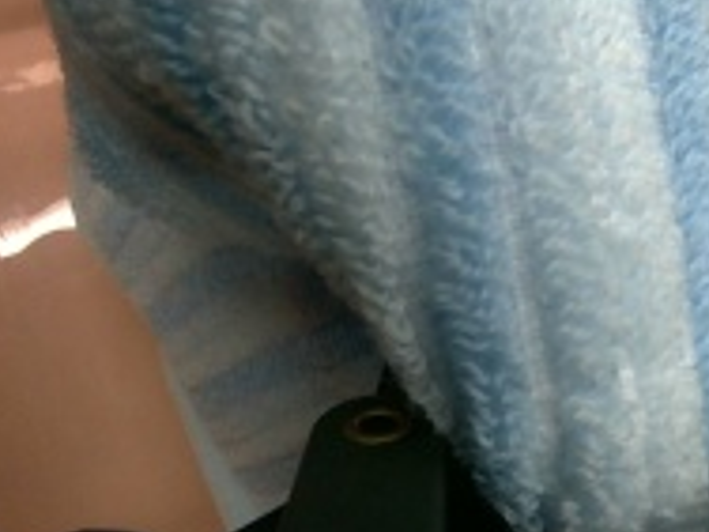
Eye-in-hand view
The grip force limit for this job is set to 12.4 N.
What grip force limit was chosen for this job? 12.4 N
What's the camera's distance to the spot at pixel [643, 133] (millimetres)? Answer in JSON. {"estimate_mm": 65}
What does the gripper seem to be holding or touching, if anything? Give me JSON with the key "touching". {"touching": "striped fluffy cloth"}
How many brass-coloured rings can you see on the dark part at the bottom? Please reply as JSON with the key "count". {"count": 1}
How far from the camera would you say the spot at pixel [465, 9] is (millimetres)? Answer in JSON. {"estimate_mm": 63}
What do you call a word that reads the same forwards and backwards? A palindrome
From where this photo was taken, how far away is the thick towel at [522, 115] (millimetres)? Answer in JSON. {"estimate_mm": 64}
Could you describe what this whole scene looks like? A fluffy striped cloth in blue and pale grey-white fills most of the view, hanging in folds. To the left is a smooth, shiny pinkish-brown surface with bright reflections. A dark gripper part with a brass-coloured ring pokes in from the bottom.
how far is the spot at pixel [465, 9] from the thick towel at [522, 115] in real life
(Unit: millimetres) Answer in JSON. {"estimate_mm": 9}
